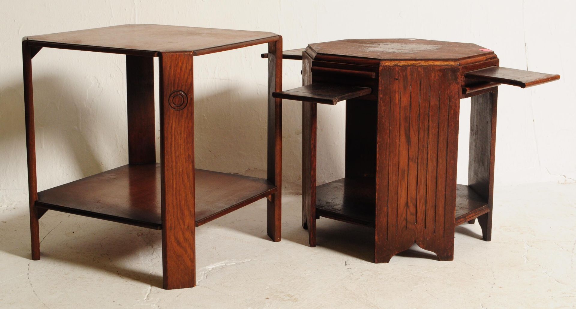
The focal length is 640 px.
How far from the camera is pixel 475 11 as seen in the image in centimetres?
334

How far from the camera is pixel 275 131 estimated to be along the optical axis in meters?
2.60

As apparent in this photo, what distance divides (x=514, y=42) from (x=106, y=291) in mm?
2424

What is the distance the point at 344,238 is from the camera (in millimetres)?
2752

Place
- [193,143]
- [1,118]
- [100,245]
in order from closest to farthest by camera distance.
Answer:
[193,143] → [100,245] → [1,118]

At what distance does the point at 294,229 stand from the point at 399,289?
74cm

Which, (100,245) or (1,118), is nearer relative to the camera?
(100,245)

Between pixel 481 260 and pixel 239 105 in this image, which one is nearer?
pixel 481 260

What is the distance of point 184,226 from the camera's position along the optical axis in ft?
7.20

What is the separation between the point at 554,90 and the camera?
3.50 metres

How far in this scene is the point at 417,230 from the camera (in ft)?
7.93

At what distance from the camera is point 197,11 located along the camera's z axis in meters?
3.26

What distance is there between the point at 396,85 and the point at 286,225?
0.95 m

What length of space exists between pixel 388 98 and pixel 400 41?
63 centimetres

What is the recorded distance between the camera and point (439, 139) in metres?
2.34

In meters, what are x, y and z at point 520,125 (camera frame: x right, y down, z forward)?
(1.28, -0.16, 3.51)

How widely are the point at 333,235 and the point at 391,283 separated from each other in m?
0.54

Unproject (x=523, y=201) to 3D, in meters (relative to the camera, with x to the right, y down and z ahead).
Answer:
(1.20, 0.24, 3.25)

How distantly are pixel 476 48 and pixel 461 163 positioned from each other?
107 centimetres

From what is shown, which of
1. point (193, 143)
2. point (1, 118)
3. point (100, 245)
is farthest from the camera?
point (1, 118)

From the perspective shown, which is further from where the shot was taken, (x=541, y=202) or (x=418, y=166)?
(x=541, y=202)

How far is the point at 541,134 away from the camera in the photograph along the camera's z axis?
354 centimetres

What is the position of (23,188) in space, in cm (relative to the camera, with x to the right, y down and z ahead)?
(-136, 18, 328)
